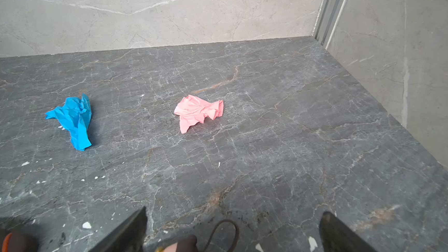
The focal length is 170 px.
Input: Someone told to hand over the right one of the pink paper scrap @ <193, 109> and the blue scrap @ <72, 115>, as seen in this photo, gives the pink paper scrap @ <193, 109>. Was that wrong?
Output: no
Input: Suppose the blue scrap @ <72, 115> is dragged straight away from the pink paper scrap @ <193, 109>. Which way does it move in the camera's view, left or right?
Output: left
